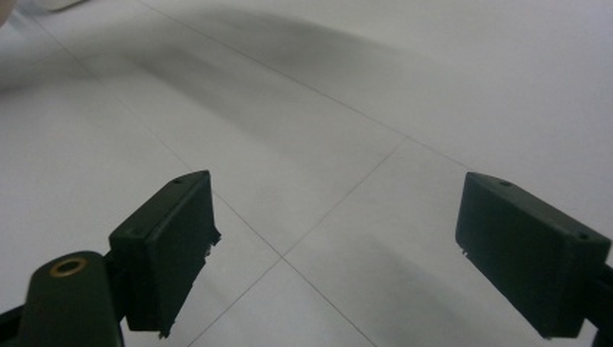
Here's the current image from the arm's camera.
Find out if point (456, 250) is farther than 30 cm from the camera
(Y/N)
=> N.
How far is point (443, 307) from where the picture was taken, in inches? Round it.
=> From the lens, point (443, 307) is about 5 in away.
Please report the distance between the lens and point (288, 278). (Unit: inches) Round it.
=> The range from the camera to point (288, 278) is 5 in.
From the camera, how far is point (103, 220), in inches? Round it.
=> Point (103, 220) sits 6 in from the camera.
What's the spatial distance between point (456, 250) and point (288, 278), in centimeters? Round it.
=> As the crow flies, point (456, 250) to point (288, 278) is 7 cm.
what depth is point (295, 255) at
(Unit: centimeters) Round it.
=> The distance between the lens and point (295, 255) is 14 cm.
